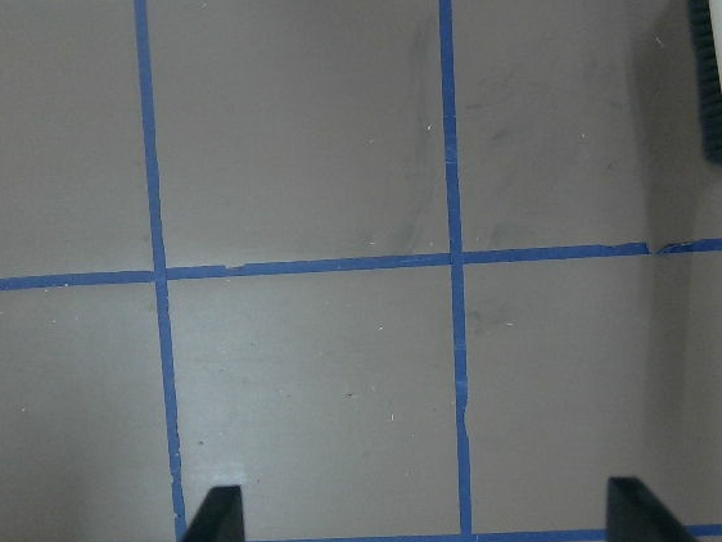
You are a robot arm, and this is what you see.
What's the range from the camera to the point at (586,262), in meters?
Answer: 0.48 meters.
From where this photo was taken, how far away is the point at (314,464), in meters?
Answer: 0.50 meters.
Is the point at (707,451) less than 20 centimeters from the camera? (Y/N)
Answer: N.
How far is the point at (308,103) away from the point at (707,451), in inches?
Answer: 17 inches.
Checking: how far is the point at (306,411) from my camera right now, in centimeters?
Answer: 50 centimeters.
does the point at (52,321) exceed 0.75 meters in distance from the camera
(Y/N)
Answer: N.
